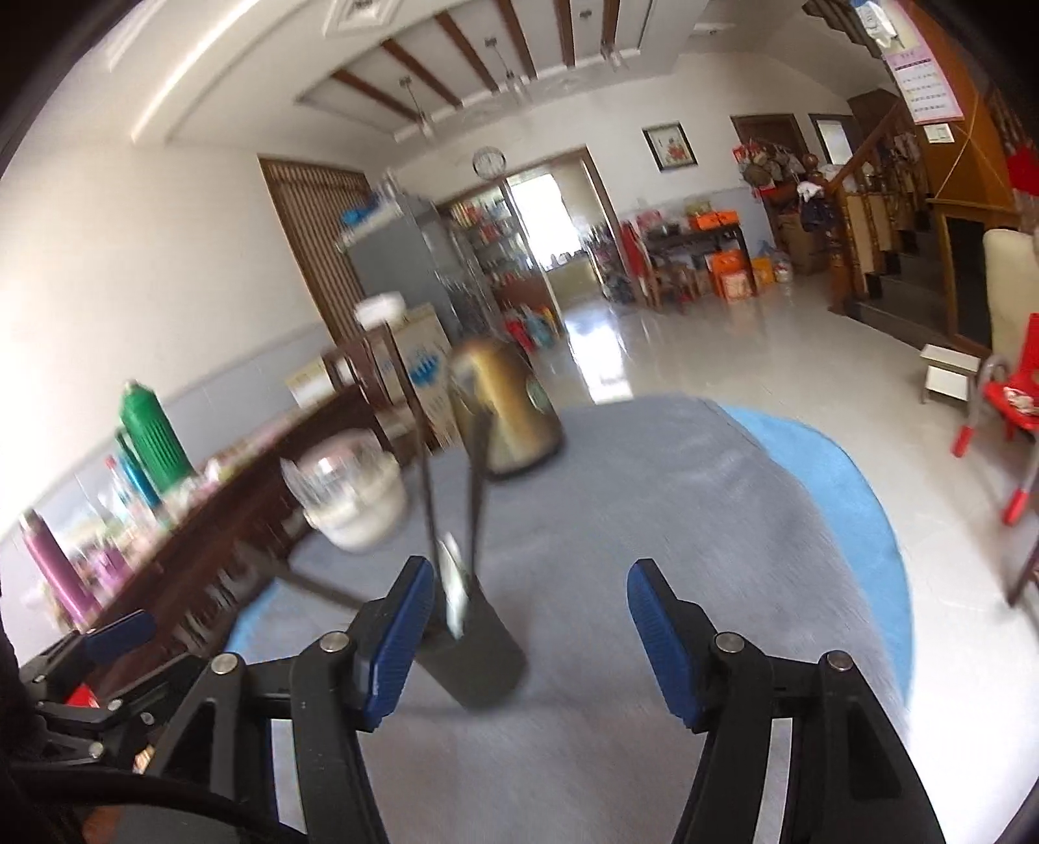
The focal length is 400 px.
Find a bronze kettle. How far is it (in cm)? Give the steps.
Position in the image: (492, 376)
Endpoints: (465, 340), (529, 468)
Apparent size = sqrt((529 - 465)^2 + (468 - 340)^2) = 143 px
Real size ≈ 20.9 cm
Depth = focal length * real size / apparent size = 400 * 20.9 / 143 = 58.5 cm
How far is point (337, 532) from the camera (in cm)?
55.5
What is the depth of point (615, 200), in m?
3.66
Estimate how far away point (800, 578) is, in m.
0.26
